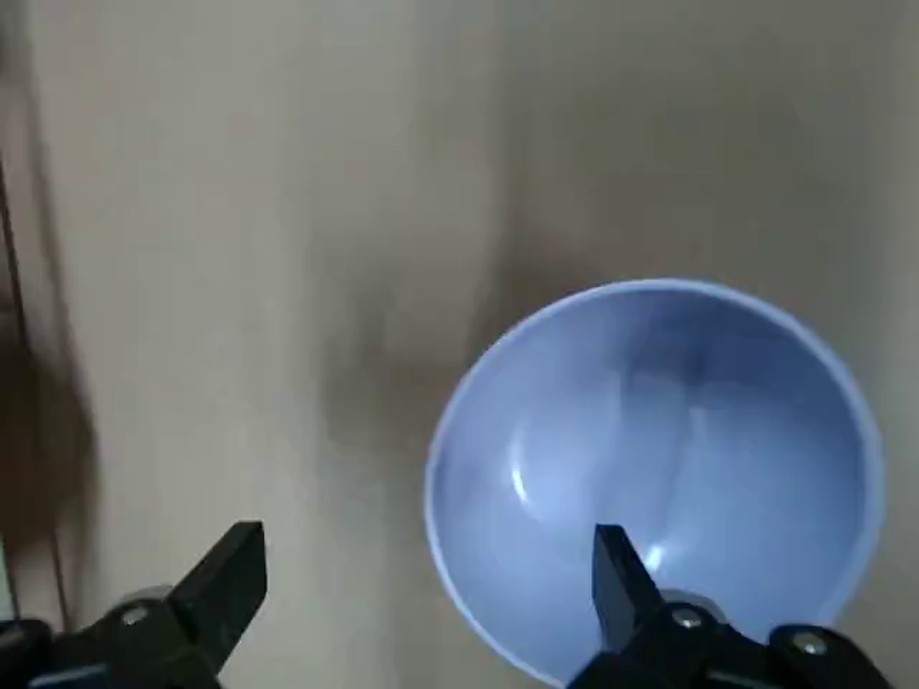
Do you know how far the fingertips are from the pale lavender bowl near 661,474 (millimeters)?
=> 106 millimeters
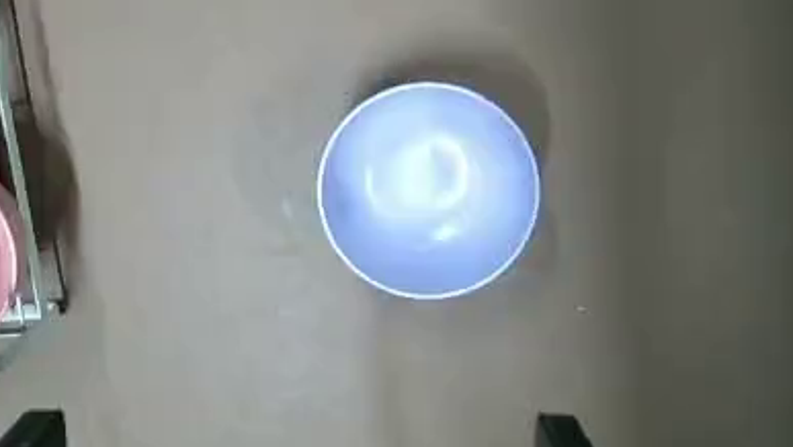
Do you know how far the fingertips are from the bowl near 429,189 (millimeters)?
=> 387 millimeters
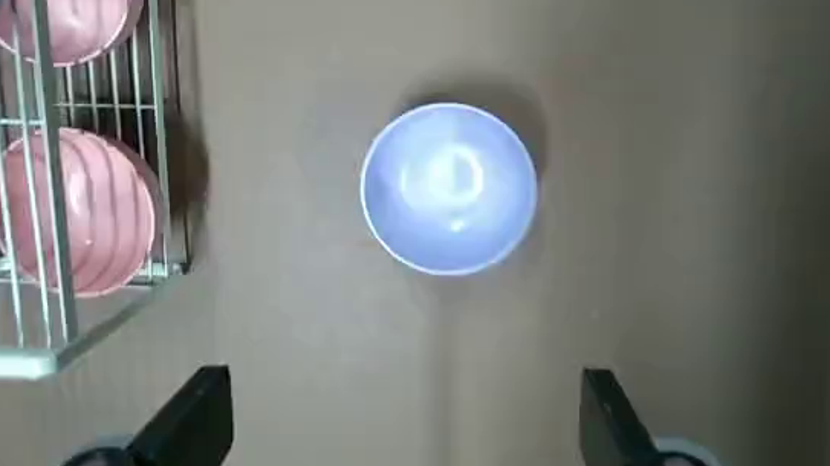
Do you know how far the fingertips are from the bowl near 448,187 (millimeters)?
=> 357 millimeters
